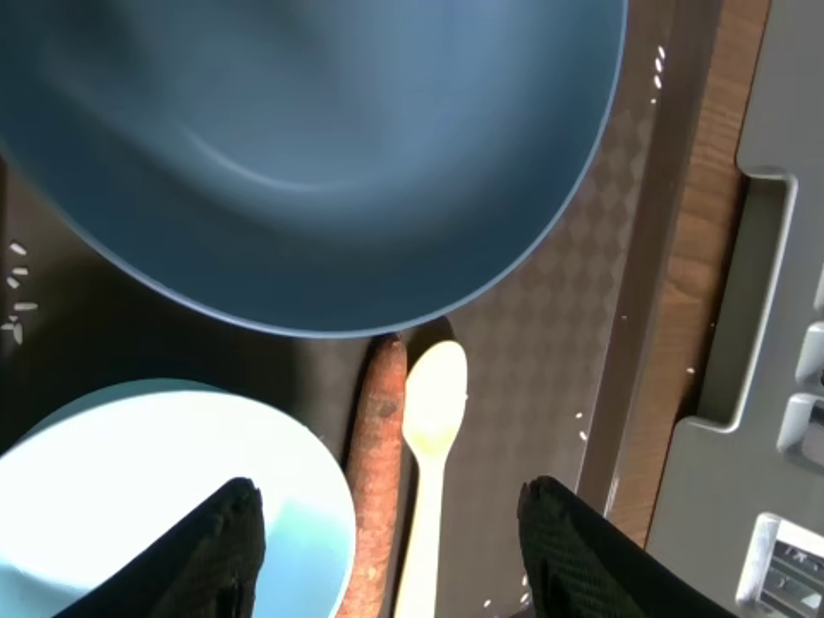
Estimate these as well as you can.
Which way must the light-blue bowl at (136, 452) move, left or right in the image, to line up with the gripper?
Right.
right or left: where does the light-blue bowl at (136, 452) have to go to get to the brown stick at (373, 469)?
Right.
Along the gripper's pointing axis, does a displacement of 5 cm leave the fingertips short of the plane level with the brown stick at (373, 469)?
Yes.
